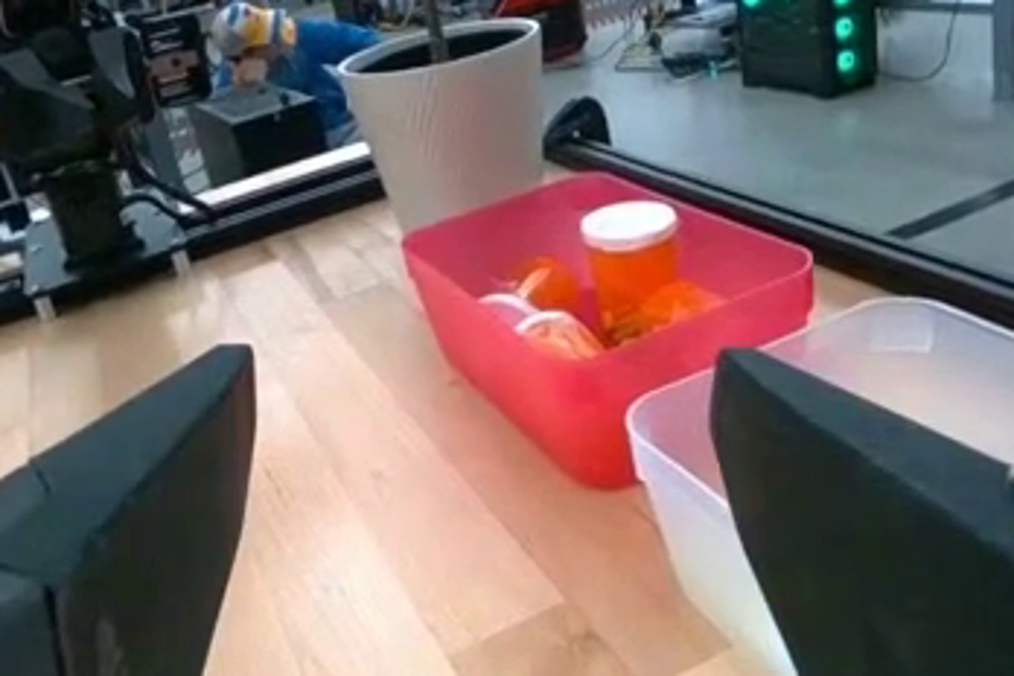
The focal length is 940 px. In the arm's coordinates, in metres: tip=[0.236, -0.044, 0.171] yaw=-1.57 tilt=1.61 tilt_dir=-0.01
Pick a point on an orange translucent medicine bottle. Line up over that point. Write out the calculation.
Orange translucent medicine bottle: at (630, 228)
Where the gripper would land: below the picture
Error right in the picture ≈ 0.084 m
Error up in the picture ≈ 0.345 m
Picture right, in the arm's axes = (cos(yaw), sin(yaw)) = (cos(-1.57), sin(-1.57)) = (0.001, -1.000)
Picture up, in the arm's axes = (-sin(yaw), cos(yaw)) = (1.000, 0.001)
Move = error right · picture right + error up · picture up = 0.084 · (0.001, -1.000) + 0.345 · (1.000, 0.001) = (0.345, -0.084) m
Goal = tip + move = (0.236, -0.044) + (0.345, -0.084) = (0.581, -0.128) m
Length of the move = √(0.345² + (-0.084)²) = 0.355 m
Lined up before the move (within 0.02 m)? 0.355 ≥ 0.02, so no
